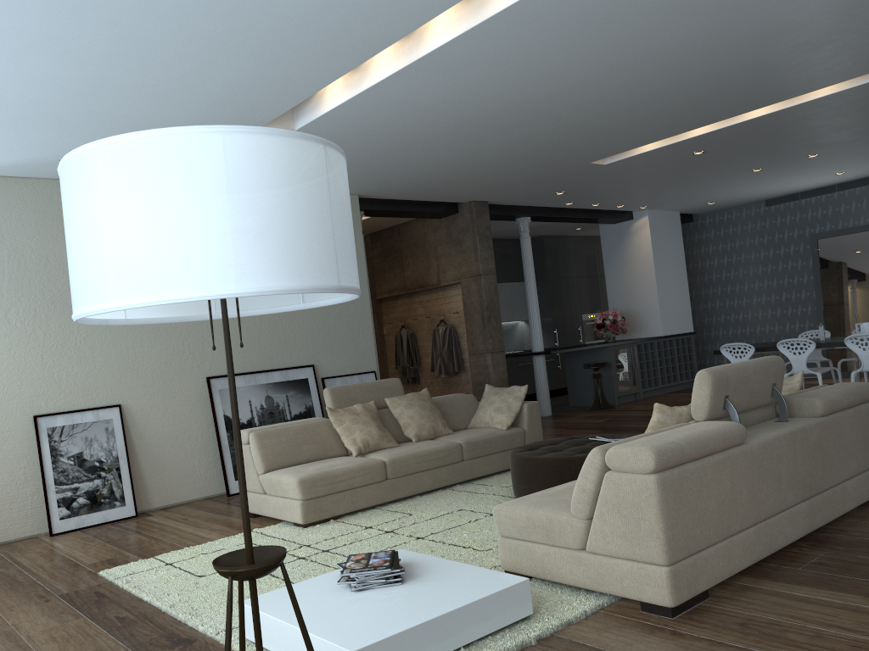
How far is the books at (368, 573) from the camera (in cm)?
341.8
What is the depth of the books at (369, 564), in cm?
341.8
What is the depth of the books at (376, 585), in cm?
341.9
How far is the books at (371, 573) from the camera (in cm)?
341.8
